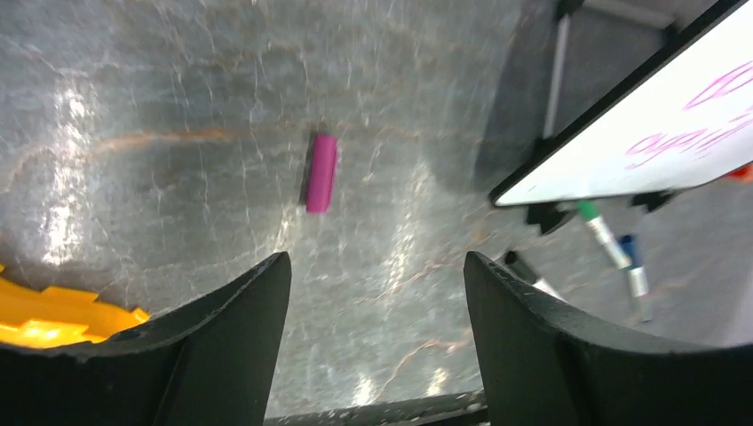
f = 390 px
To centre the marker located at (589, 212) in a zoomed-in view, which direction should the image itself be dragged, right or left? left
Is 'go left' good advice for getting the gripper to the marker located at (589, 212), judging by the camera view? no
Splitting the image down the middle and listing items per half, on which half's list, right or left, does the whiteboard located at (668, 141) not appear? left
